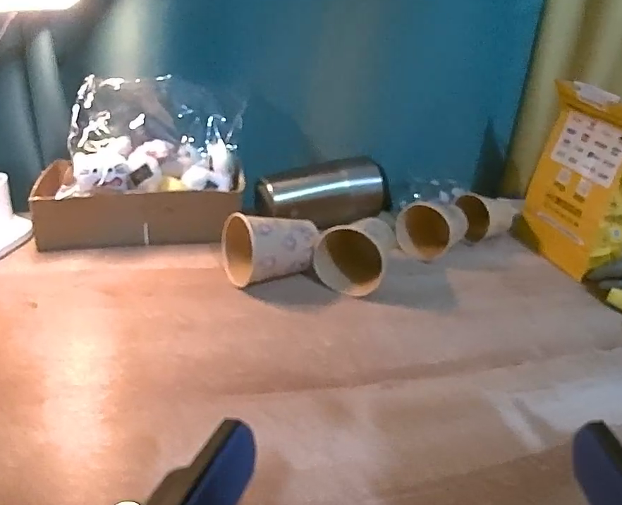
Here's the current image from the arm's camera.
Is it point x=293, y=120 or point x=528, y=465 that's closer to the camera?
point x=528, y=465
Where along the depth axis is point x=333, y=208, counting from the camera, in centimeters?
52.7
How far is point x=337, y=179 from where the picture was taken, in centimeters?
52.8
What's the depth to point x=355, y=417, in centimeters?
28.7
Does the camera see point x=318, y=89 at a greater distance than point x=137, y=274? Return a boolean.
True
